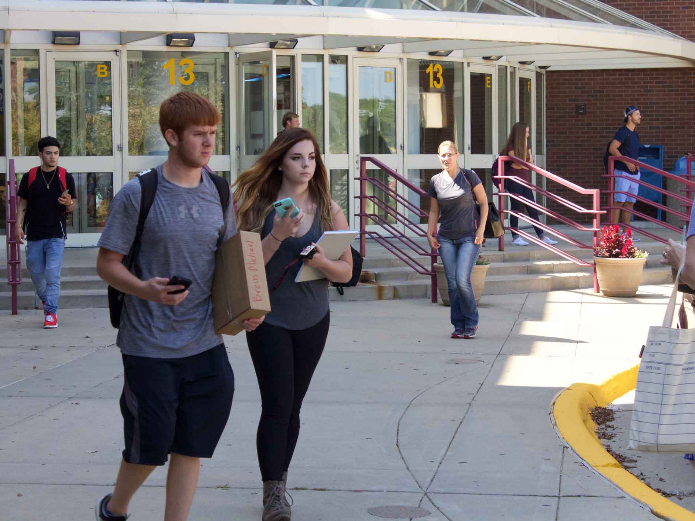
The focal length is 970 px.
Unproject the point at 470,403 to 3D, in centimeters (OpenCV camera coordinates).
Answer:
(78, 91, 615)

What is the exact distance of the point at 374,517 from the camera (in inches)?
163

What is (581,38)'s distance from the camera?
42.1ft

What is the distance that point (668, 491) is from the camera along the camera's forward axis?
470 cm

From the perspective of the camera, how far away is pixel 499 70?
15.7 m

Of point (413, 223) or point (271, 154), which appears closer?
point (271, 154)

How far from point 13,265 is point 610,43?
842 cm

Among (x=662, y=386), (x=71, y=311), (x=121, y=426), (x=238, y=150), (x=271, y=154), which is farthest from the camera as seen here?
(x=238, y=150)

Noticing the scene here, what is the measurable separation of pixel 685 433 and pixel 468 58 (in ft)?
40.1

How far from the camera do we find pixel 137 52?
12939mm

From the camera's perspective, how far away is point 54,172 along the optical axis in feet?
29.8

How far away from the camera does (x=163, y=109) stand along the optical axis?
11.1 ft

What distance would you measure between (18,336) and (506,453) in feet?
17.5

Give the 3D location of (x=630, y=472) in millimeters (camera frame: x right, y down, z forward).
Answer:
(1461, 1093, 5008)

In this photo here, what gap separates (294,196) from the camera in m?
4.21

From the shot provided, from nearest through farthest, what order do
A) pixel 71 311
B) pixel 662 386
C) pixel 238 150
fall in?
1. pixel 662 386
2. pixel 71 311
3. pixel 238 150

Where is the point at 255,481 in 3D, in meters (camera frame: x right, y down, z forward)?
(-0.44, 1.06, 4.62)

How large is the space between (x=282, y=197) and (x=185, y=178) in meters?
0.88

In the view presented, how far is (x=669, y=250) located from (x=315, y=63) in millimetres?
10479

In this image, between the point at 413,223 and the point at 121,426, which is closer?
the point at 121,426

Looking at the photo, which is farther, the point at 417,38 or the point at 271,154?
the point at 417,38

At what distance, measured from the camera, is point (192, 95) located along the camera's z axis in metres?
3.41

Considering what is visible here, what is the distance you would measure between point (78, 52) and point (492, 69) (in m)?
6.46
